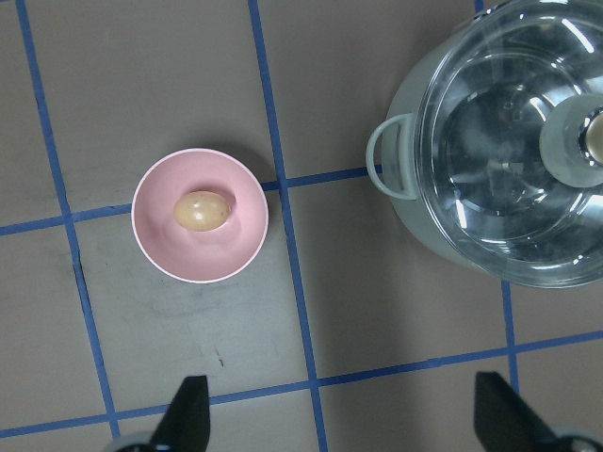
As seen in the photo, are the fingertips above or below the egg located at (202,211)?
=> below
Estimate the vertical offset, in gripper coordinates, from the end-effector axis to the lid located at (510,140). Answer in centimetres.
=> up: 11.6 cm
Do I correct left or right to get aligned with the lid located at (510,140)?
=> right
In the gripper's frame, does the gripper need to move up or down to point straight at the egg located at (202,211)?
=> up
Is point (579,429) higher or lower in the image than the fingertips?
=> lower
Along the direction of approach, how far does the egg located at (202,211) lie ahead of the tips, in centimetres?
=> ~28.4 cm
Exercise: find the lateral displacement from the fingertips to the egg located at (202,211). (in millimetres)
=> left: 115 mm
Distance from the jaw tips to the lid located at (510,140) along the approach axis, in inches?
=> ~12.0 in
